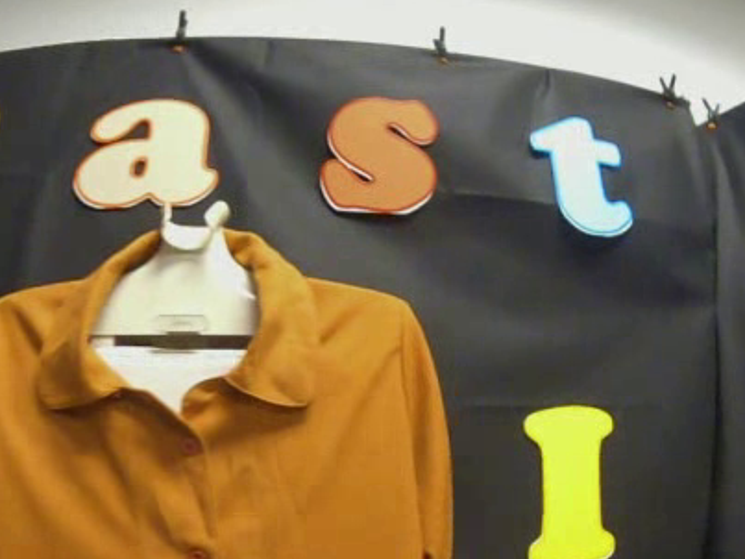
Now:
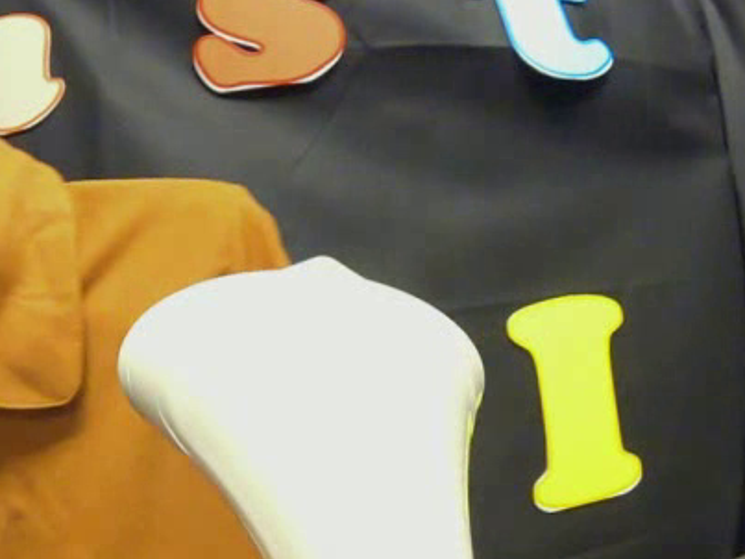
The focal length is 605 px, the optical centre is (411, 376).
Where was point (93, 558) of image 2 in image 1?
[292, 501]
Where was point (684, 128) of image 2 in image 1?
[683, 280]
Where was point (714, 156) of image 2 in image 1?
[704, 305]
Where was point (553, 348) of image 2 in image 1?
[557, 444]
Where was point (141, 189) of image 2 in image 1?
[350, 293]
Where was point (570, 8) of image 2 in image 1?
[606, 172]
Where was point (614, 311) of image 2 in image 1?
[607, 422]
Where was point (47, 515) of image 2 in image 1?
[266, 473]
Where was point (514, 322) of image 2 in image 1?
[530, 421]
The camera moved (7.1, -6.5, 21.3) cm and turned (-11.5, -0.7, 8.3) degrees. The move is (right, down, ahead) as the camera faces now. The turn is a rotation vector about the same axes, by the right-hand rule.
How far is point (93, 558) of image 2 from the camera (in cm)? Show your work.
Same point in image 1: (292, 501)
Lens distortion: too large to triangulate
Estimated depth ≈ 23.6 cm
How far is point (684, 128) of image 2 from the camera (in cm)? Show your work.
Same point in image 1: (683, 280)
Lens distortion: too large to triangulate
Estimated depth ≈ 82.0 cm
